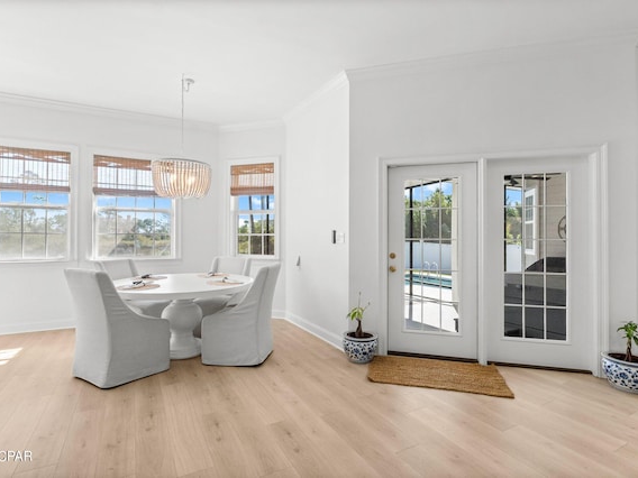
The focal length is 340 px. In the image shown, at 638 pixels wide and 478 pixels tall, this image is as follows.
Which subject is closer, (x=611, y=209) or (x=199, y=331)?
(x=611, y=209)

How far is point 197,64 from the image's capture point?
3.28 meters

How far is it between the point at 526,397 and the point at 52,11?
4439 millimetres

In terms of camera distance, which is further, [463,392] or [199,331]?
[199,331]

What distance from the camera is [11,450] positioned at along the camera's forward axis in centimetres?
183

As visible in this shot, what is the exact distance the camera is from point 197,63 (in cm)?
326

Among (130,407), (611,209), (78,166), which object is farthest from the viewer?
(78,166)

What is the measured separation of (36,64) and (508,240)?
473cm

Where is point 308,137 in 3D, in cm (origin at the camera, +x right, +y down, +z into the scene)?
(-13, -126, 426)

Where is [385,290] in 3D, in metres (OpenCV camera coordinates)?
(0.65, 0.50, 3.39)

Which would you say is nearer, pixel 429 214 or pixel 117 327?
pixel 117 327

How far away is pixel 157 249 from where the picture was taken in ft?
15.7

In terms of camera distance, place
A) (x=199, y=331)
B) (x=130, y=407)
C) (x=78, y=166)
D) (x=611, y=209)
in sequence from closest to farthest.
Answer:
(x=130, y=407), (x=611, y=209), (x=199, y=331), (x=78, y=166)

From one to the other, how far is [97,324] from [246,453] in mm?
1581

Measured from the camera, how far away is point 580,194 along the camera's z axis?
3022 millimetres

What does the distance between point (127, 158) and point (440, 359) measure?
4.53 m

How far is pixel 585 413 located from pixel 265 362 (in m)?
2.40

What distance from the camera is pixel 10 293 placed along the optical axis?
396cm

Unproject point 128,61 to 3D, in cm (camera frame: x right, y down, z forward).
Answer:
(-179, -167, 319)

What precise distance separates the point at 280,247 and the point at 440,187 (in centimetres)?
237

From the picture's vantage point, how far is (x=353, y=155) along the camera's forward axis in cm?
345

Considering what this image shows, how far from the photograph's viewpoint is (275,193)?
4.84 m

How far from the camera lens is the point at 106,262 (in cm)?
377
